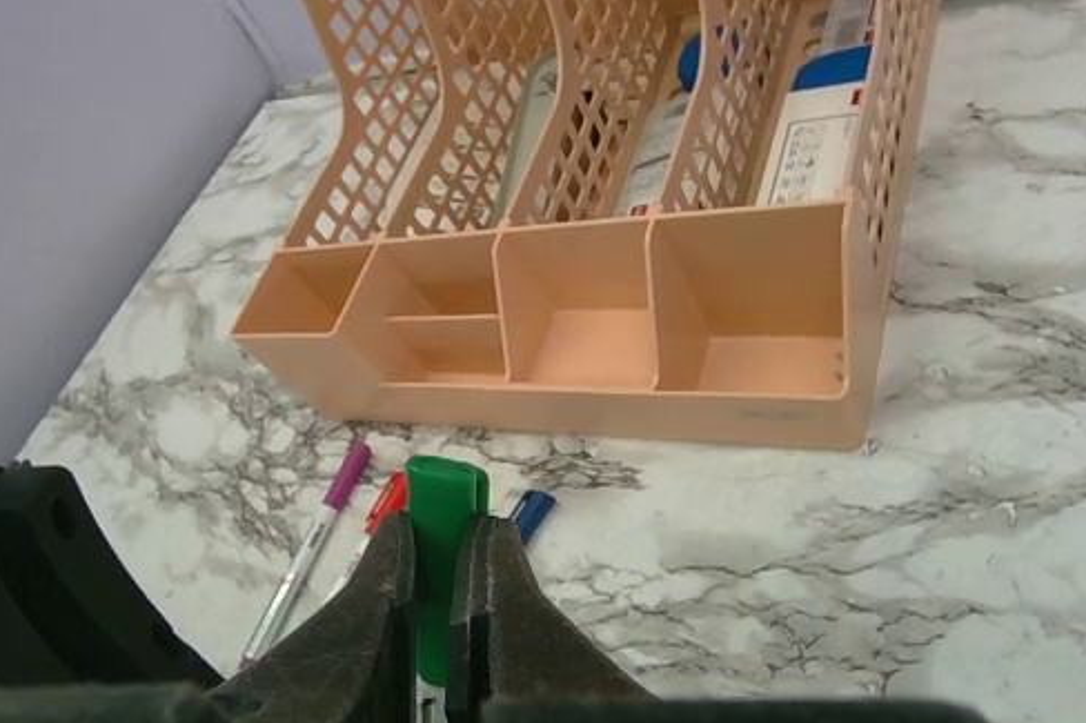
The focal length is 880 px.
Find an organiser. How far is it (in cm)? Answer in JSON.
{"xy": [457, 276], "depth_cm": 47.2}
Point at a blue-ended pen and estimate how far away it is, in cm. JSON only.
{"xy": [532, 508], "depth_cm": 43.0}
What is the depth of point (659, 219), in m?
0.379
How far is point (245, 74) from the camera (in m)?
0.865
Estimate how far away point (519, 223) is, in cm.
43.7
